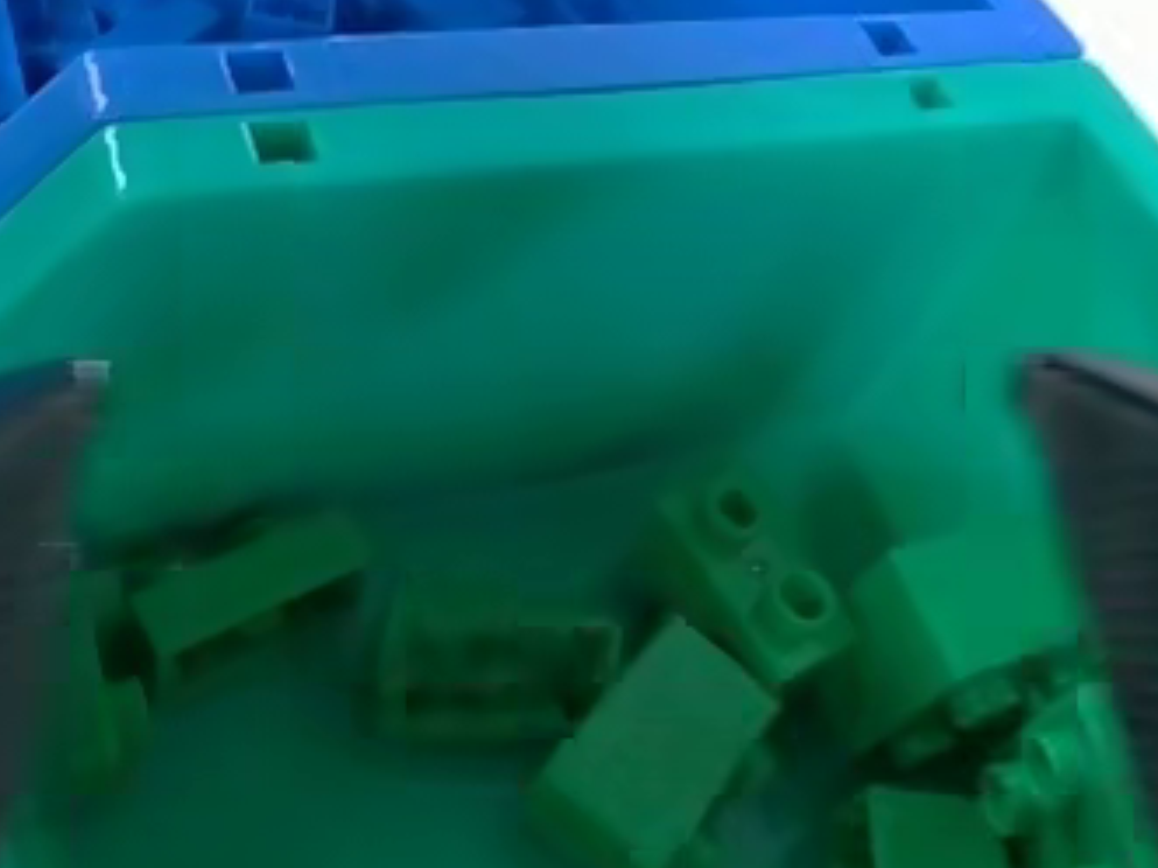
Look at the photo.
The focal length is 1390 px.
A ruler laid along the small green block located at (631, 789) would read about 3.3 centimetres.
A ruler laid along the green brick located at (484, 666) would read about 3.2 centimetres.
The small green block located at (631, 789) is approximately 2.0 centimetres in width.
